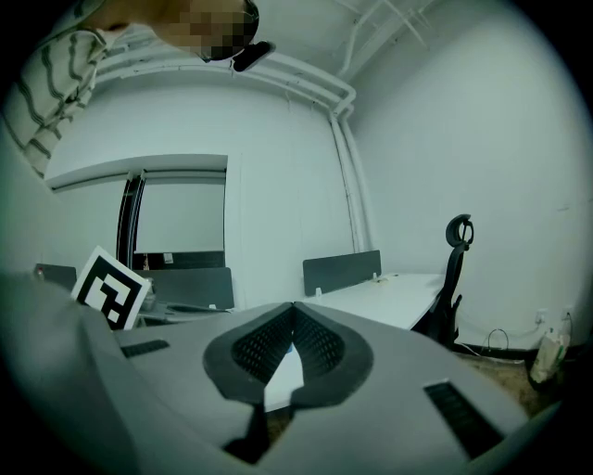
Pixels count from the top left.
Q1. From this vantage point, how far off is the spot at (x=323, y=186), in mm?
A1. 1203

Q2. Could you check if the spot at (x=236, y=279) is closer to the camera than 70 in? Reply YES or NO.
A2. YES.

